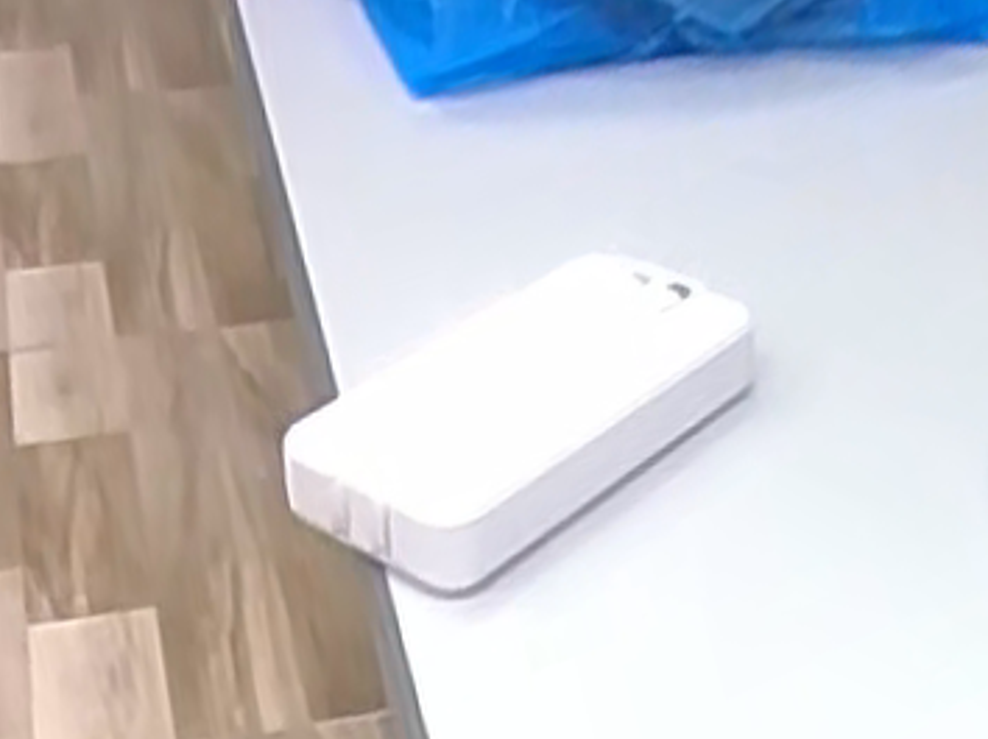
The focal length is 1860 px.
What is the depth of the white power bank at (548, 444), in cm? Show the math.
Opposite edges: (334, 539), (725, 295)
Actual size ~ 13.5 cm
Size in pixels = sqrt((725 - 334)**2 + (539 - 295)**2) = 461 px
Distance from the camera = focal length * actual size / size in pixels = 1860 * 13.5 / 461 = 54.5 cm
